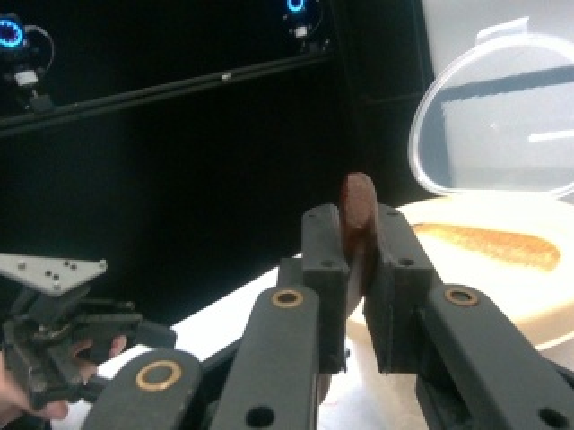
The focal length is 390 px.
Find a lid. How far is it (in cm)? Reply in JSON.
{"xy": [515, 126], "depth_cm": 30.6}
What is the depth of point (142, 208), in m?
1.162
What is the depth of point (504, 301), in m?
0.207
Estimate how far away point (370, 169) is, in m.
1.605
